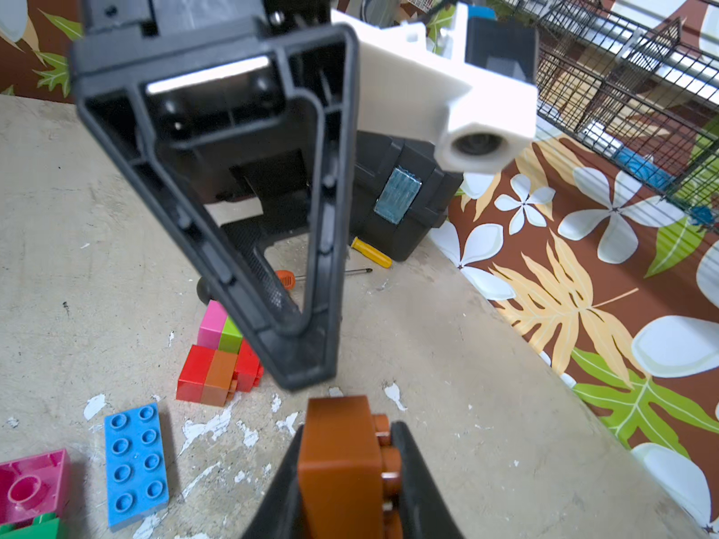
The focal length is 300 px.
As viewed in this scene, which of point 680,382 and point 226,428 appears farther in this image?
point 680,382

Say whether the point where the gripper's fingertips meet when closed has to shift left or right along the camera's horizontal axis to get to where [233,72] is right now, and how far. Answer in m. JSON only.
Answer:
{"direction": "left", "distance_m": 0.024}

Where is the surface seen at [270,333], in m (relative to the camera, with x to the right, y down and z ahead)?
(-0.022, 0.014, 0.073)

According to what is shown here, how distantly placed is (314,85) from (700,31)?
0.58 metres

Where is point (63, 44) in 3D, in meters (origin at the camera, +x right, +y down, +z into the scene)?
(-0.432, -0.305, 0.420)

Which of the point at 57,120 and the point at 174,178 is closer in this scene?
the point at 174,178

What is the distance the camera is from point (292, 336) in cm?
7.4

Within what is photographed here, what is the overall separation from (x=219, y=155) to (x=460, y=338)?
0.46 m

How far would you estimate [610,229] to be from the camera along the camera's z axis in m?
0.49

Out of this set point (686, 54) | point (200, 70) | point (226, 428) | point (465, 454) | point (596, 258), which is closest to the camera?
point (200, 70)

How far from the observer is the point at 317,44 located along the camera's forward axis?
0.219 feet

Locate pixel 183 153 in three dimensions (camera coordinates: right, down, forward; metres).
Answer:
(-0.043, -0.026, 0.072)

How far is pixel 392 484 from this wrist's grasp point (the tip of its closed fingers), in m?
0.03

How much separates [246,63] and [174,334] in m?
0.28

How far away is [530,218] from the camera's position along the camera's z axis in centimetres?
55.8

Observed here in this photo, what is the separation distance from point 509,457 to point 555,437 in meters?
0.11

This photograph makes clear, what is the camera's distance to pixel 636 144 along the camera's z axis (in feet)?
1.45

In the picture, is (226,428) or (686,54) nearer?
(226,428)

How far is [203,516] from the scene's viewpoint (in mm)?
209

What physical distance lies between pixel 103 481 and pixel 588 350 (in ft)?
2.14

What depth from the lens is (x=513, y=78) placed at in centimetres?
11.2

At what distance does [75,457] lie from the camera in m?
0.20

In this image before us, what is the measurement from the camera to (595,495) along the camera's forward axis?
38.7 cm

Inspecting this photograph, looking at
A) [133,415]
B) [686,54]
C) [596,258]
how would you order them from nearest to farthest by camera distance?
1. [133,415]
2. [686,54]
3. [596,258]

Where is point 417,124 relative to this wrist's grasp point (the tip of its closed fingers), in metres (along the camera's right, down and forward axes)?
(0.027, -0.107, 0.032)

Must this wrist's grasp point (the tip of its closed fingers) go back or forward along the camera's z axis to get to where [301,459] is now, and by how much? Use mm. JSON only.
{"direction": "back", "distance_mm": 26}
